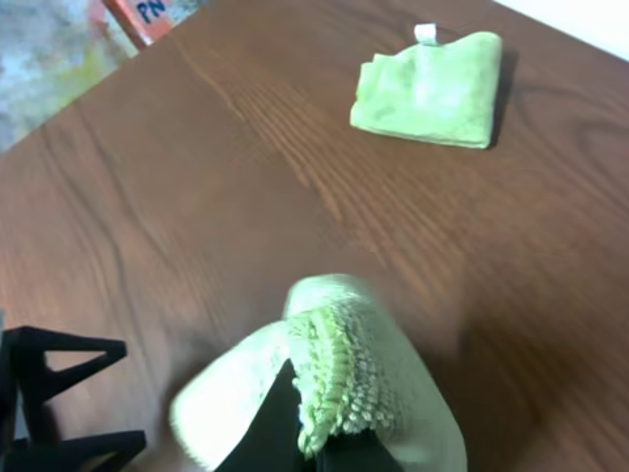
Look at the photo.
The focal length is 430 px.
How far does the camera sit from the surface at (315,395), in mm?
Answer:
70 mm
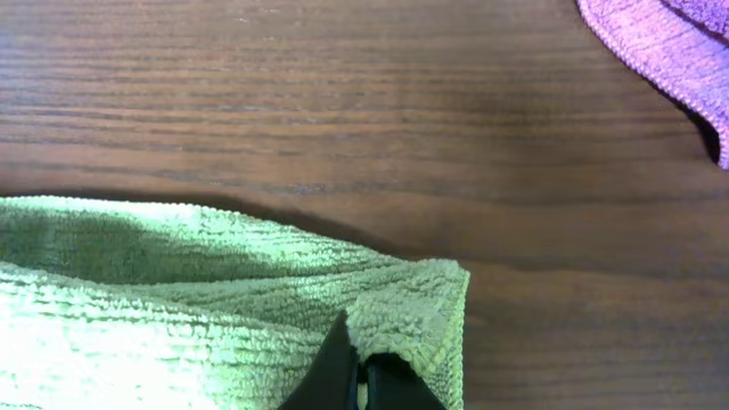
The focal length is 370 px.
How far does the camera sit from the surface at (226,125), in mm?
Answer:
163 mm
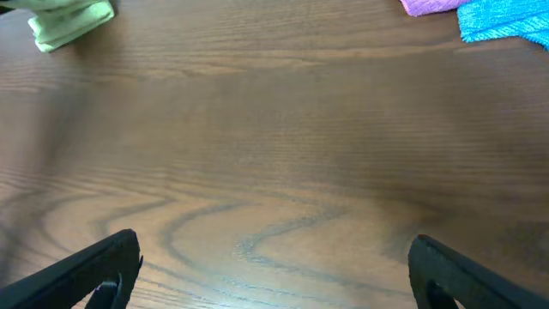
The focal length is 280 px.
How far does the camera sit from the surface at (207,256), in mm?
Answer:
287 mm
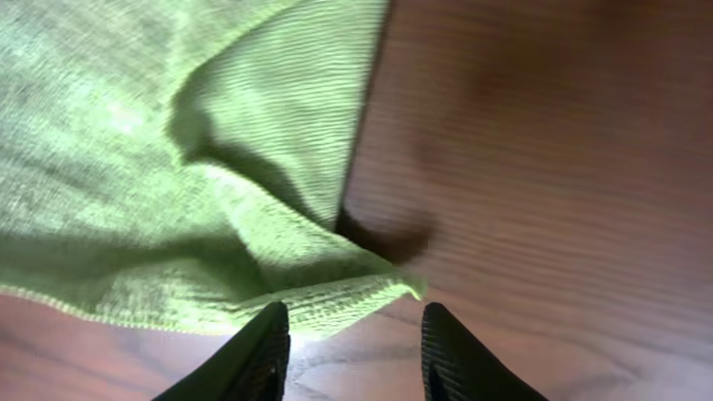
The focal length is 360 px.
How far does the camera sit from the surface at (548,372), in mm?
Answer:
195 mm
